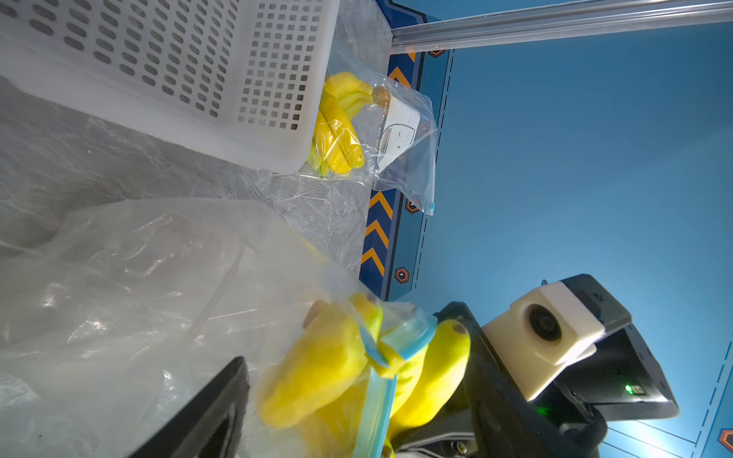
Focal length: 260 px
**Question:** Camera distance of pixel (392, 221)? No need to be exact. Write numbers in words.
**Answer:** Seventy-seven centimetres.

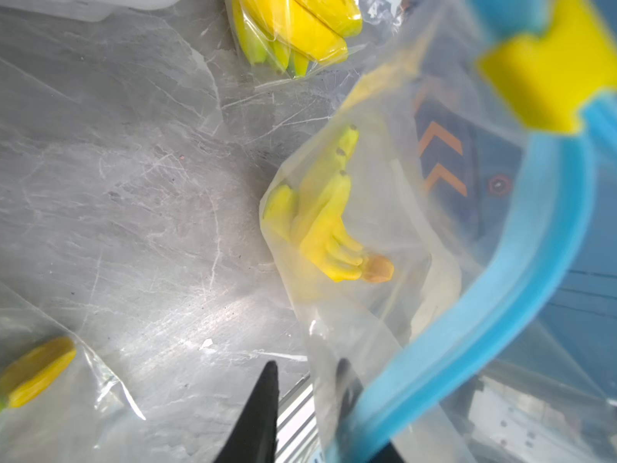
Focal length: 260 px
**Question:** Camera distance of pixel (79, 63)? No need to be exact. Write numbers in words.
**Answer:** Nineteen centimetres.

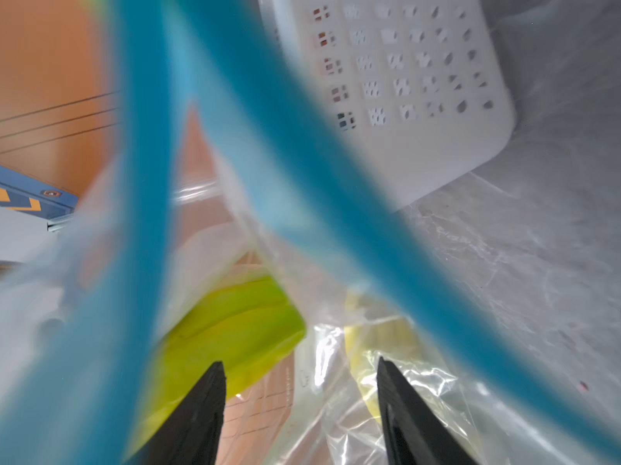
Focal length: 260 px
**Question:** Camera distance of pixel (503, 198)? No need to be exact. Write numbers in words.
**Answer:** Fifteen centimetres.

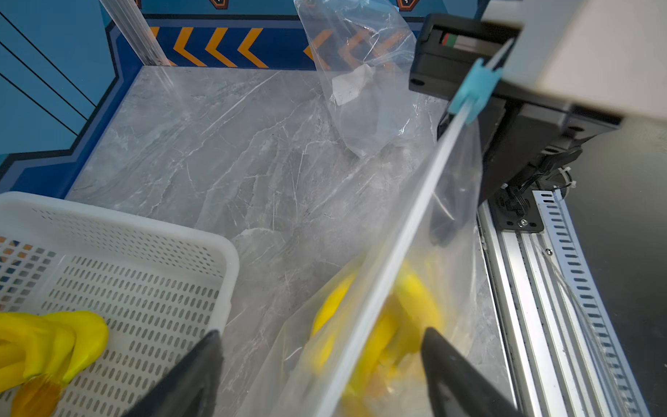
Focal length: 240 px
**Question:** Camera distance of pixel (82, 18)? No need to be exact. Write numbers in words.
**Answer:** Forty-five centimetres.

